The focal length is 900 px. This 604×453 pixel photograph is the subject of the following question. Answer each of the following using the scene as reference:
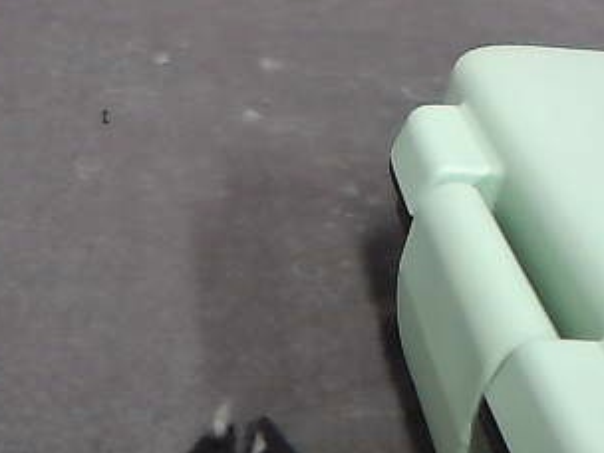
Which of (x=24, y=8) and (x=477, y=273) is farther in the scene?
(x=24, y=8)

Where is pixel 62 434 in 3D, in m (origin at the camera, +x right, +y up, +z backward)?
(-0.072, -0.063, -0.269)

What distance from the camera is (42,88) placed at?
18.36 inches

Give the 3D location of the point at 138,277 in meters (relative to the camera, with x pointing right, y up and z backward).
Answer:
(-0.063, -0.019, -0.340)

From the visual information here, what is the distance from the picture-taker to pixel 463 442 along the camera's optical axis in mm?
238

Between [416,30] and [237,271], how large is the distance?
31.0cm

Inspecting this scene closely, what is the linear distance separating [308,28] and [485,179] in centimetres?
32.9

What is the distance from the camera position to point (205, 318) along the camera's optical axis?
0.323m

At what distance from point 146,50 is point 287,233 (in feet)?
0.662

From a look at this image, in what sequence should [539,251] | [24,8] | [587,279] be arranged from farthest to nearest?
[24,8]
[539,251]
[587,279]

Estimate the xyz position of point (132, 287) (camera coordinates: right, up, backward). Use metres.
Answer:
(-0.064, -0.023, -0.334)

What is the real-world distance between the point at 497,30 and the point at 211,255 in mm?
344

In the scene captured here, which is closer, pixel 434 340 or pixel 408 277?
pixel 434 340

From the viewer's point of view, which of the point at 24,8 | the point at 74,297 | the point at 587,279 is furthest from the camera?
the point at 24,8

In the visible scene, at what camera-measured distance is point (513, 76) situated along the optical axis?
32.2 centimetres

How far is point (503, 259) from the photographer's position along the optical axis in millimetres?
247

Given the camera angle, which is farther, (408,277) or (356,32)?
(356,32)

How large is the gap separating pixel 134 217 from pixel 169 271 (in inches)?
1.58

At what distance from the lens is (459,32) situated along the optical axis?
2.002 ft

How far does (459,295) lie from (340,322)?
94 mm

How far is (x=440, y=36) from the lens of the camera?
602 mm

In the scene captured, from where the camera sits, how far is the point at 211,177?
41.1cm

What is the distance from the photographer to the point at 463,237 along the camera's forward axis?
259 mm
